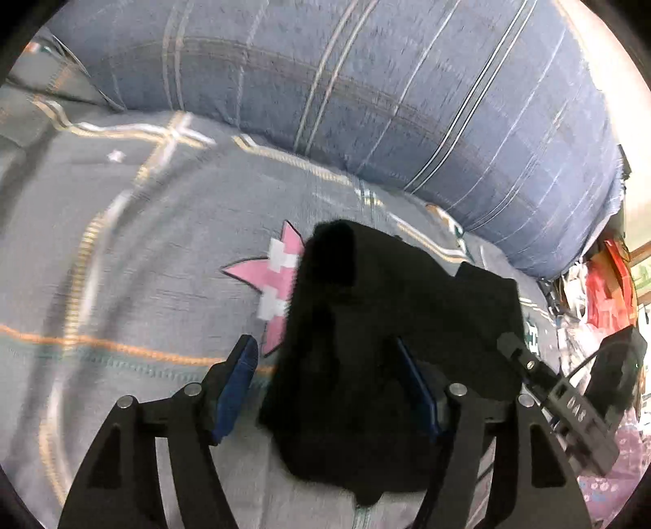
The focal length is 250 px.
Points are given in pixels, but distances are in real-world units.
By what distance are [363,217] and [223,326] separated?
0.537 feet

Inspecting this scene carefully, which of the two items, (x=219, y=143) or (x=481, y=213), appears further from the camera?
(x=481, y=213)

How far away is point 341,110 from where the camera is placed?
0.21m

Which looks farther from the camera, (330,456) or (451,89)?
(451,89)

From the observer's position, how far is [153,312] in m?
0.12

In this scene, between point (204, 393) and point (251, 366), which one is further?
point (251, 366)

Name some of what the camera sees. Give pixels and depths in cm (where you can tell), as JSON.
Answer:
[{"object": "black pants", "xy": [386, 305]}, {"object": "big blue plaid pillow", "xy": [365, 101], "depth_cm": 20.3}, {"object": "grey patterned bedsheet", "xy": [122, 264], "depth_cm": 11.7}, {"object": "red bag", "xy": [606, 284]}]

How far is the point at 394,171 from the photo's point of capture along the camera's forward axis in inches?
10.95

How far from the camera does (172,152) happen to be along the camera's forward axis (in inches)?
6.54

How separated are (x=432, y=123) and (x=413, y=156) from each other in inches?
1.88

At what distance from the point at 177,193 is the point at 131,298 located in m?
0.08

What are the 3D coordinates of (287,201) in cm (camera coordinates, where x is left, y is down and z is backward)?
(3.1, -6.0, -20.2)

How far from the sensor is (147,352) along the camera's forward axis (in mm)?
110

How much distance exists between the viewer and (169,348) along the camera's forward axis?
0.384 feet

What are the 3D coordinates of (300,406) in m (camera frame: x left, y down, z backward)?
(0.014, 0.075, -0.126)

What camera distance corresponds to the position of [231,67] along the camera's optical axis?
16.0 centimetres

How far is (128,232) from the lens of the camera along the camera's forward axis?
0.12 metres

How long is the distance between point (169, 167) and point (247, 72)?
114mm
